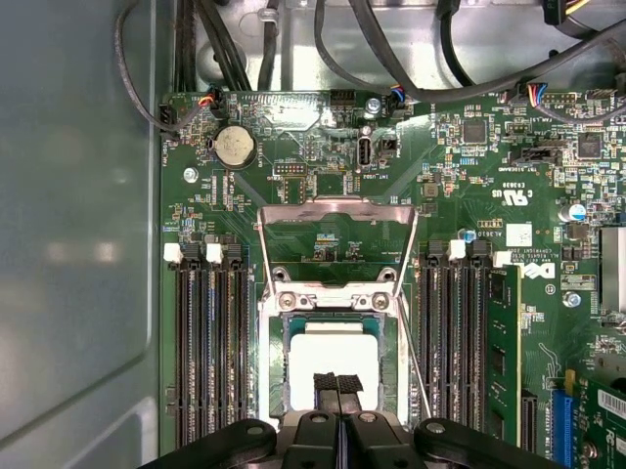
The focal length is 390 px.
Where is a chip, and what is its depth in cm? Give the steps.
Pixel: (590, 142)
Edges: (590, 132), (590, 158)
Span in pixels = 158 − 132 = 26 px
True span ≈ 1.3 cm
Distance from the camera = focal length × true span ÷ span in pixels = 390 × 1.3 ÷ 26 = 19.5 cm
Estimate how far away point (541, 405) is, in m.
0.195
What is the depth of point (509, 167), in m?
0.197
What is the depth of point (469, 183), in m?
0.197
